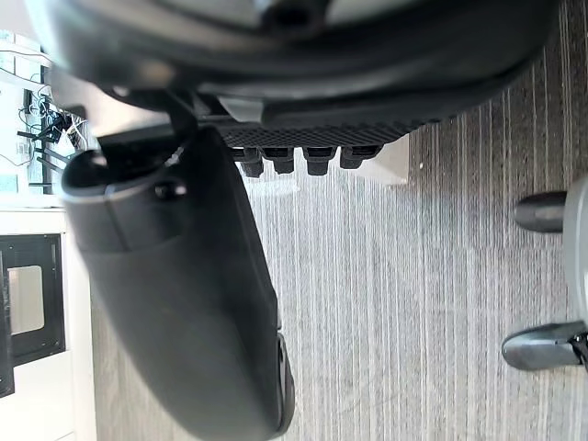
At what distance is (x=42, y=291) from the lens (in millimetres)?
1239

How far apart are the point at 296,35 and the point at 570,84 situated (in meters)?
0.677

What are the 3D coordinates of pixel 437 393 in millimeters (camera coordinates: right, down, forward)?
(300, 364, 593)

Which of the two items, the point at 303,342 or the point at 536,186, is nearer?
the point at 536,186

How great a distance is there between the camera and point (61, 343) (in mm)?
1287

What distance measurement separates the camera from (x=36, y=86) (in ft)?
4.935

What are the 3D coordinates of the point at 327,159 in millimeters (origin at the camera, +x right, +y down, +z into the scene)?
(13, -27, 118)

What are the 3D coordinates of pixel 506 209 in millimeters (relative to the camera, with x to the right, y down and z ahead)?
(396, -26, 526)

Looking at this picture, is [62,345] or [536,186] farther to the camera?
[62,345]

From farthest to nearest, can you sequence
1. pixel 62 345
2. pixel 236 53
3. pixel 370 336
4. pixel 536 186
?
pixel 62 345 > pixel 370 336 > pixel 536 186 > pixel 236 53

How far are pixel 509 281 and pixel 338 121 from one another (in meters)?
0.624

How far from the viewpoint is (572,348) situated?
1.476 ft

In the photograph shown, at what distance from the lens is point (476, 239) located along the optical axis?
0.552 meters

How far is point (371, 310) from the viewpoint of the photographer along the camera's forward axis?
665 millimetres

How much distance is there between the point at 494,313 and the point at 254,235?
2.102 feet

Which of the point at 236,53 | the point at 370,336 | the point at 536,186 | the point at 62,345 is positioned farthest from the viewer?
the point at 62,345

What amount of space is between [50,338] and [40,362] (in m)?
0.102

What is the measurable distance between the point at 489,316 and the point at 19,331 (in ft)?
5.556

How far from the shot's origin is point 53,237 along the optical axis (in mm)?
1282

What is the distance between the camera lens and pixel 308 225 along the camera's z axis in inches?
29.55

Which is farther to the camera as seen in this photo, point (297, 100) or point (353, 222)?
point (353, 222)

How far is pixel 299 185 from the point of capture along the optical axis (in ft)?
2.495

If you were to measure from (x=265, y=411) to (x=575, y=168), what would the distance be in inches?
25.73
